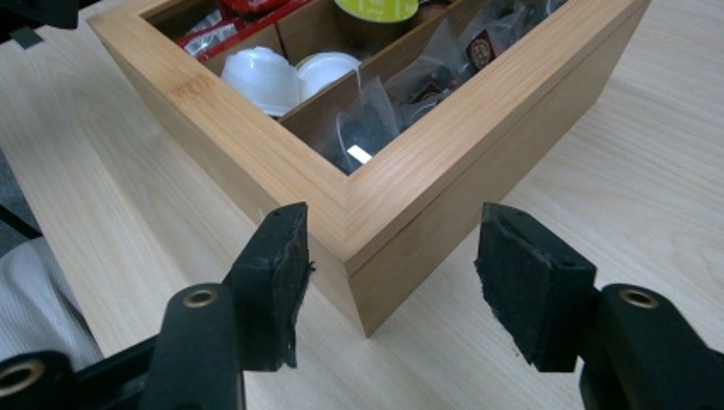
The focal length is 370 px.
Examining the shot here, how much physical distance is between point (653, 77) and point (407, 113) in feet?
0.66

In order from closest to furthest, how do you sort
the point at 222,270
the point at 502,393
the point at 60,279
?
the point at 502,393 < the point at 222,270 < the point at 60,279

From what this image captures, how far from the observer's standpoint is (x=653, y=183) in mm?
218

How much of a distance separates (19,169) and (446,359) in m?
0.33

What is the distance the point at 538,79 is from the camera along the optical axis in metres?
0.15

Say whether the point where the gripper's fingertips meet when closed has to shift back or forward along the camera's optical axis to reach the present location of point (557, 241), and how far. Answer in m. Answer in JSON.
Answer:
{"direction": "back", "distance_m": 0.037}

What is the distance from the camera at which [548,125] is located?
201 mm

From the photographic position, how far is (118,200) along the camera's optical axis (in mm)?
250

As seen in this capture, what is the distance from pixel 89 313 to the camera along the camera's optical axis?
205mm

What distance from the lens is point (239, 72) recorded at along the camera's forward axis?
190 millimetres

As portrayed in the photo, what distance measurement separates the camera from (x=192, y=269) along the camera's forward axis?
0.707 ft

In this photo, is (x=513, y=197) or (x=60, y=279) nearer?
(x=513, y=197)

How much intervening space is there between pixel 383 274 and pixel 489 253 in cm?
6.0

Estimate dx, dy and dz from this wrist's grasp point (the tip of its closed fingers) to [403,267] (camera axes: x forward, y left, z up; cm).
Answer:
(4.6, -0.9, -2.0)

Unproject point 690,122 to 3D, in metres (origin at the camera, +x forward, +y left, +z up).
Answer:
(0.242, -0.216, 0.054)

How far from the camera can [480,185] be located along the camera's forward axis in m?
0.17

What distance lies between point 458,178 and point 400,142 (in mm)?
27

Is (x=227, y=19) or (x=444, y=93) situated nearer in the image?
(x=444, y=93)

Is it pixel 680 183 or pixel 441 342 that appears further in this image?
pixel 680 183

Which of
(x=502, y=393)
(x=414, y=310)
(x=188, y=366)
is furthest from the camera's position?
(x=414, y=310)

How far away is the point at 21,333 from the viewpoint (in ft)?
0.91

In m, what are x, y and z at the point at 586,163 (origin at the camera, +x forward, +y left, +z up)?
(0.231, -0.141, 0.026)

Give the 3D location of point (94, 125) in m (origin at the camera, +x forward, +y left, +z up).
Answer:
(0.299, 0.217, 0.064)

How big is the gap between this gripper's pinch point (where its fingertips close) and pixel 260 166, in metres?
0.06

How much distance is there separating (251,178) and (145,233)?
13.7 cm

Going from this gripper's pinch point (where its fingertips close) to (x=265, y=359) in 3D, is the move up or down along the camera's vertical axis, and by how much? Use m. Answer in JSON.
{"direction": "down", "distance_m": 0.023}

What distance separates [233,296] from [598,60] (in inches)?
8.74
